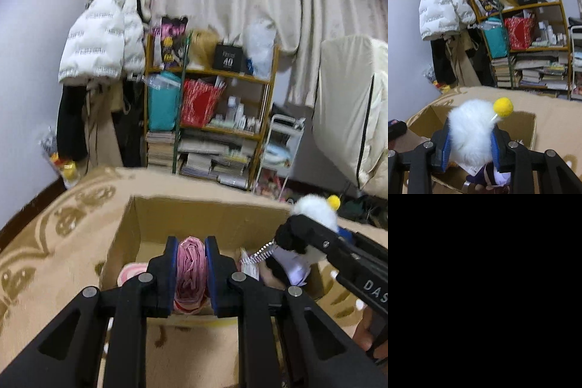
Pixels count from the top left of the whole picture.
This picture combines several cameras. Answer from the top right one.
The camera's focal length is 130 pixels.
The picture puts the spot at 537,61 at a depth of 0.95 meters.
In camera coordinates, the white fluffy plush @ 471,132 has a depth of 0.10 meters.
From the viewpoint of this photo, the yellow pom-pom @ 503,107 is 0.10 meters away.
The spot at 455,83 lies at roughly 1.22 meters from the camera.
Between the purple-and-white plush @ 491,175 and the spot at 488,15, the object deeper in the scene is the spot at 488,15.
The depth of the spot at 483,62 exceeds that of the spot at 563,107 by 0.86 meters.
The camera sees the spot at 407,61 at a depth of 1.06 meters.
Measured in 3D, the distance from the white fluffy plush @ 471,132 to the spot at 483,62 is 1.15 meters.
